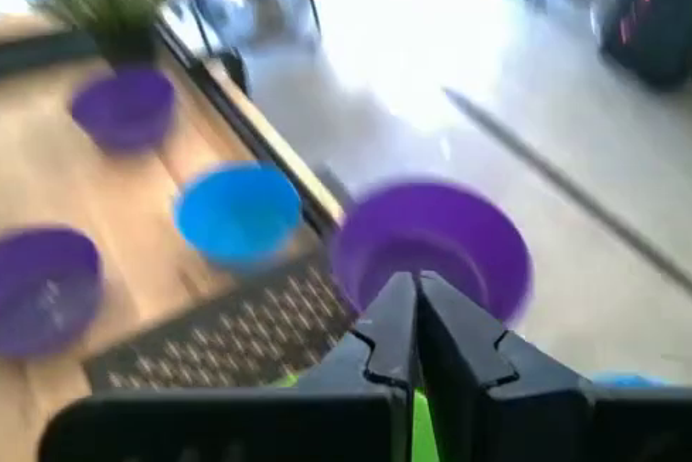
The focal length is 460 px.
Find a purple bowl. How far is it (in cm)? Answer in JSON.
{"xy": [19, 298], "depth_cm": 41.0}
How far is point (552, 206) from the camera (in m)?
1.769
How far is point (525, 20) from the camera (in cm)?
282.3
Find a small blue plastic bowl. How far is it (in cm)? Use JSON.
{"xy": [239, 203], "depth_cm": 49.6}
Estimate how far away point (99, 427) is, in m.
0.034
